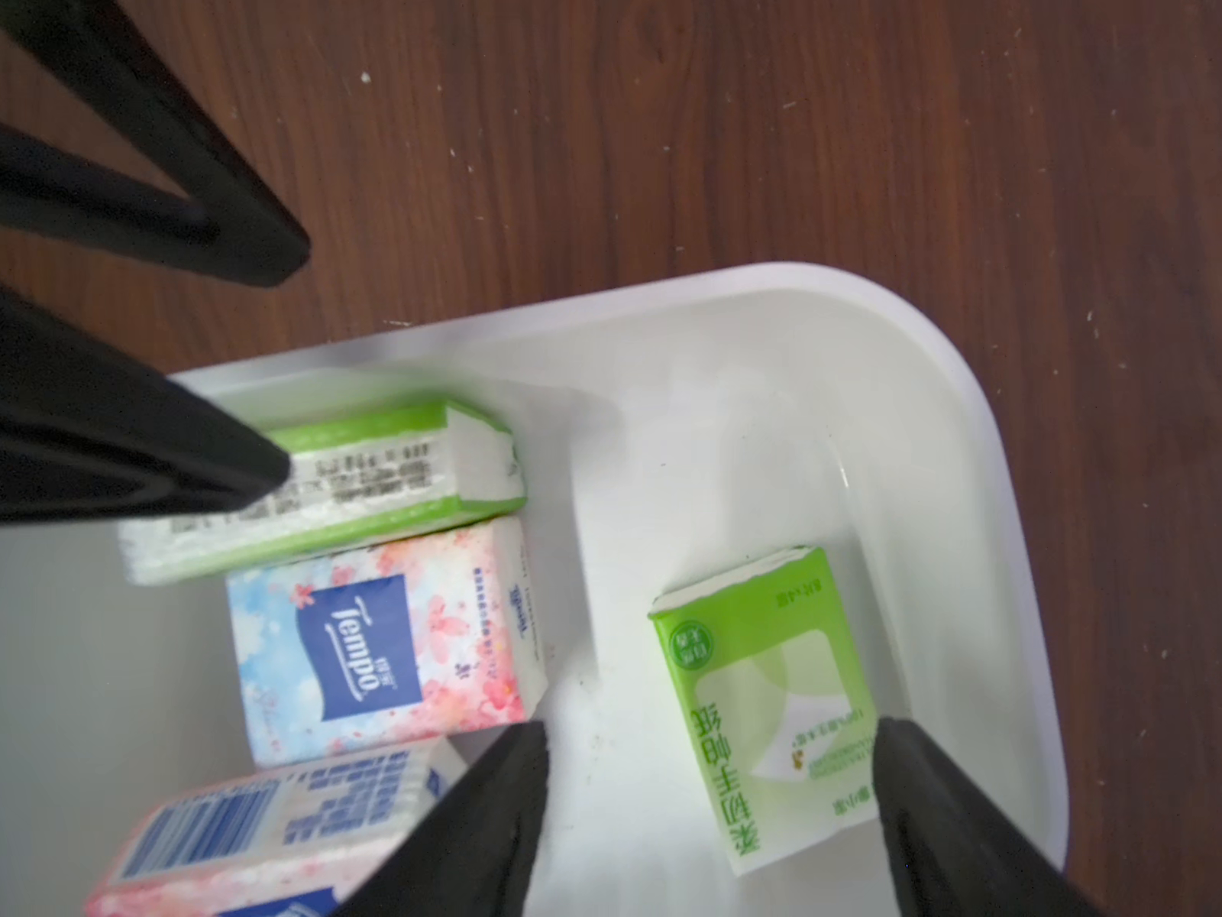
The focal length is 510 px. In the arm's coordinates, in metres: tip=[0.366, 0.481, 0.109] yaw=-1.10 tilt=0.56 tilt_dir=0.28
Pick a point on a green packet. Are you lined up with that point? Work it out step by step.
Green packet: at (755, 638)
Spot straight below the gripper: (680, 674)
Error right in the image ≈ 0.022 m
Error up in the image ≈ 0.009 m
Image right, in the arm's axes = (cos(yaw), sin(yaw)) = (cos(-1.10), sin(-1.10)) = (0.454, -0.891)
Image up, in the arm's axes = (-sin(yaw), cos(yaw)) = (0.891, 0.454)
Move = error right · image right + error up · image up = 0.022 · (0.454, -0.891) + 0.009 · (0.891, 0.454) = (0.018, -0.016) m
New position = tip + move = (0.366, 0.481) + (0.018, -0.016) = (0.384, 0.465) m
Distance to move = √(0.018² + (-0.016)²) = 0.024 m
Lined up (within 0.02 m)? 0.024 ≥ 0.02, so no
